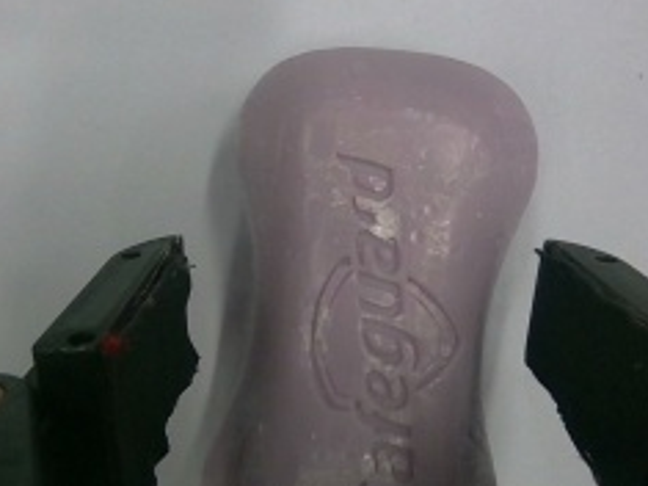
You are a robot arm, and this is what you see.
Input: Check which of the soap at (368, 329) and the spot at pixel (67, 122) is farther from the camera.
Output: the spot at pixel (67, 122)
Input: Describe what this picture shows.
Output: A bar of soap with raised or engraved lettering lies on a pale surface between two dark gripper jaws.
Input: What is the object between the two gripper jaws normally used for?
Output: Washing hands and body
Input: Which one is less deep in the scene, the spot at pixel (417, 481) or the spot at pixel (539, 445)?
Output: the spot at pixel (417, 481)
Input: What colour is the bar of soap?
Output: The bar of soap is a dull pinkish purple.
